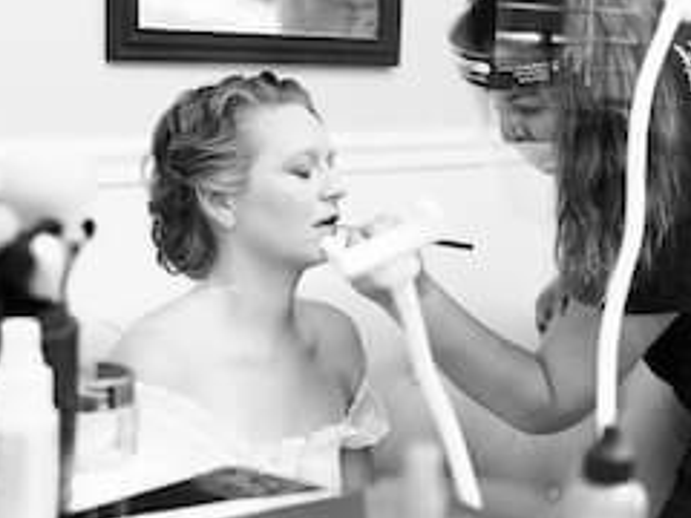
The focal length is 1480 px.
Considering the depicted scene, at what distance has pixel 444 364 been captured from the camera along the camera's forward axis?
0.94 meters

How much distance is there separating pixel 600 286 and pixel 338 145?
238 millimetres

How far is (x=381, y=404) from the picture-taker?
0.97m

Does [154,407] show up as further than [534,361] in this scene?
Yes

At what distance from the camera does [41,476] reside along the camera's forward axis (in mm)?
1055

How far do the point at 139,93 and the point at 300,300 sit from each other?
18cm

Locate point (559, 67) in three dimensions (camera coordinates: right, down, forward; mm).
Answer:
(129, -116, 893)

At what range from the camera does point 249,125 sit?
1.05m

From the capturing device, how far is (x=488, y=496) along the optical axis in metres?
0.90

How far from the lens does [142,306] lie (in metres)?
1.05

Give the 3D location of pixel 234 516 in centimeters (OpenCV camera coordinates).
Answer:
(-7, 17, 101)

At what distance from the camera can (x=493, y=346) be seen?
926mm

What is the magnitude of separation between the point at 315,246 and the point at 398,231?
64 mm

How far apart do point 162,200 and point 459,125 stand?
22cm

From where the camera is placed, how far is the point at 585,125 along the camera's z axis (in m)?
0.87

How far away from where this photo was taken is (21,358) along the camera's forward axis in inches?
40.2

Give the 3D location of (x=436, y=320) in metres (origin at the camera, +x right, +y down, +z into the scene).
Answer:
(0.06, 0.04, 0.96)

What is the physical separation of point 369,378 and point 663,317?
0.22m

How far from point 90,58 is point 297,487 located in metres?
0.32
